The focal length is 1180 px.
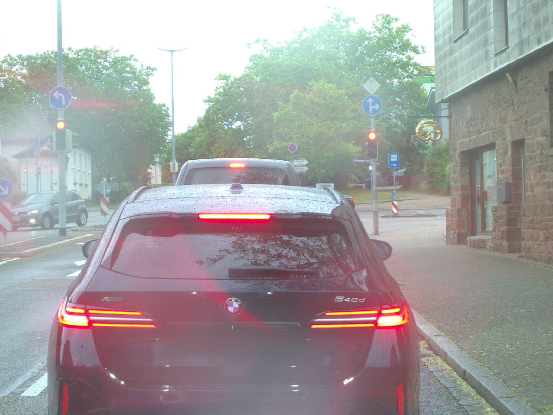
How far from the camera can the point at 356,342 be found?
5.37 m

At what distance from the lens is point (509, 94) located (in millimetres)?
22157

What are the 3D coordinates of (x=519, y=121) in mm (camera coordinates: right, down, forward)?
(4445, -1563, 21673)

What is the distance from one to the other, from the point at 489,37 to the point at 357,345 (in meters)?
18.2

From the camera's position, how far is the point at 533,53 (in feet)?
64.3

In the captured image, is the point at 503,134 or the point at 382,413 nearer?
the point at 382,413

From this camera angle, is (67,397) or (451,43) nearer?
(67,397)

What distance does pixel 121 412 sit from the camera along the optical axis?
5.28m

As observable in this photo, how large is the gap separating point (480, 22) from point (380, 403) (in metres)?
19.0

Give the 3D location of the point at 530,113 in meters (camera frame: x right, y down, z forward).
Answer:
(4.48, -1.65, 20.85)

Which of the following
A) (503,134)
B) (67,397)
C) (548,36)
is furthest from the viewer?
(503,134)

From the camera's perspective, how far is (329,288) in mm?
5331

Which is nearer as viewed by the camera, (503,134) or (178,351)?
(178,351)

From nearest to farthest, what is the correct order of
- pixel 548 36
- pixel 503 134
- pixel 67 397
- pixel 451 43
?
pixel 67 397 → pixel 548 36 → pixel 503 134 → pixel 451 43

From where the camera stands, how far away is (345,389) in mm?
5294

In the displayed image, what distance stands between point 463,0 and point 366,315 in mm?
20703

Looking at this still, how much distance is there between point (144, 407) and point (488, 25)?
1854 centimetres

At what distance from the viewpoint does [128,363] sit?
5.37m

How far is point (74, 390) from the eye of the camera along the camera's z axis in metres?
5.27

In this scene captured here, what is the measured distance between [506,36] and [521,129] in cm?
169

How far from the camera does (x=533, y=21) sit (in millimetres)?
19519

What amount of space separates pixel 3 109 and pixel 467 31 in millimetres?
35989

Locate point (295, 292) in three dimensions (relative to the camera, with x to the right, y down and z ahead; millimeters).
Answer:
(85, 378, 5323)
